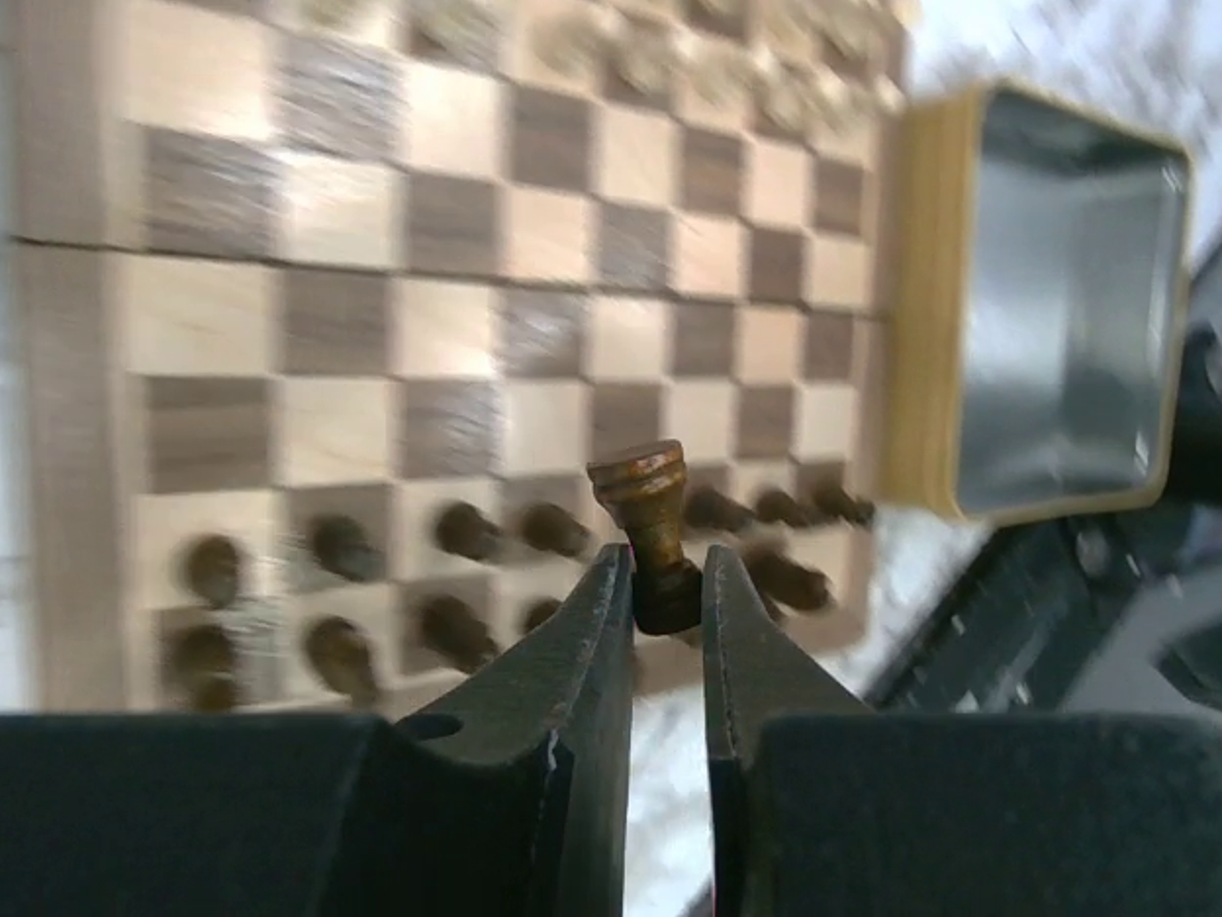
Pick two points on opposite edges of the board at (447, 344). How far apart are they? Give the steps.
True size ≈ 26.1 cm
Edge pixels: (110, 344), (880, 344)
Apparent size = 880 − 110 = 770 px
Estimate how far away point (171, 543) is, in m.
0.211
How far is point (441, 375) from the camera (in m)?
0.247
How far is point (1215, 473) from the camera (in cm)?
49.3
